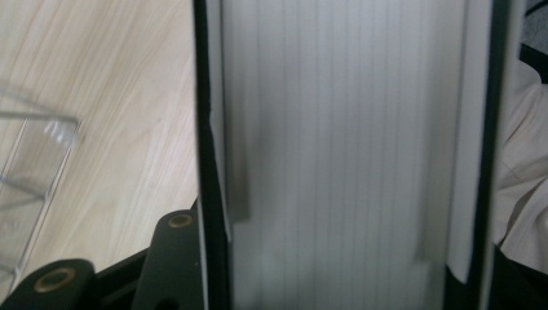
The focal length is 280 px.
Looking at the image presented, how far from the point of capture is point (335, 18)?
53 mm

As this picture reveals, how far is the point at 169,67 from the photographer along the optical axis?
26.1 cm

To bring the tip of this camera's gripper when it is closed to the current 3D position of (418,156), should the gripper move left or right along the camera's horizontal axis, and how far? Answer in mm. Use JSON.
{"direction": "right", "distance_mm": 20}

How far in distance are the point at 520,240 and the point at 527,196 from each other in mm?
52

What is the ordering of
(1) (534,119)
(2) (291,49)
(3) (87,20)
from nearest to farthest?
(2) (291,49), (3) (87,20), (1) (534,119)

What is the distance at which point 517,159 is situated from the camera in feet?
1.110

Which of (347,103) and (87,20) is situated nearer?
(347,103)

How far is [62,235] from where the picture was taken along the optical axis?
0.887 ft

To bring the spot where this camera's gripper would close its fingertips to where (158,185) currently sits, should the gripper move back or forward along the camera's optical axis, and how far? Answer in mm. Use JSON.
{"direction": "forward", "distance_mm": 156}

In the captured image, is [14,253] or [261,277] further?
[14,253]

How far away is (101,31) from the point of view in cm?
25.5

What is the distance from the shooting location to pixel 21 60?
0.835 ft

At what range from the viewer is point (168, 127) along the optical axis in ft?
0.871

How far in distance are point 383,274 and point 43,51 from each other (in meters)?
0.328

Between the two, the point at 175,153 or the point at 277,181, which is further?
the point at 175,153

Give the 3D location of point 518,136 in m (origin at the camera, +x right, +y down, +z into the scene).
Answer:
(0.298, -0.023, 0.339)

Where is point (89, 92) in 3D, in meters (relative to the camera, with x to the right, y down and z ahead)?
(-0.172, -0.059, 0.259)

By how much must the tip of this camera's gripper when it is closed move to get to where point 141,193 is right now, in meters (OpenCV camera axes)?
(-0.138, 0.029, 0.157)

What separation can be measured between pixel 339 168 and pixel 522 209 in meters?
0.378

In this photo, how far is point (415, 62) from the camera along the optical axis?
0.055m

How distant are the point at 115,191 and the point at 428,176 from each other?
0.926 feet

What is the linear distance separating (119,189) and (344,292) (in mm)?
265

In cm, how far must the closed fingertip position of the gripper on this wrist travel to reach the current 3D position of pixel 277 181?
5.6

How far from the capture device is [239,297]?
0.202 ft

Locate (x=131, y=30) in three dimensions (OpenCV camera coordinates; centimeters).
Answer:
(-13.2, -11.5, 25.6)

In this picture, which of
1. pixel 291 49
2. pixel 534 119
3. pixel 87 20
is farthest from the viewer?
pixel 534 119

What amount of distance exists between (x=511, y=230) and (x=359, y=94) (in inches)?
14.88
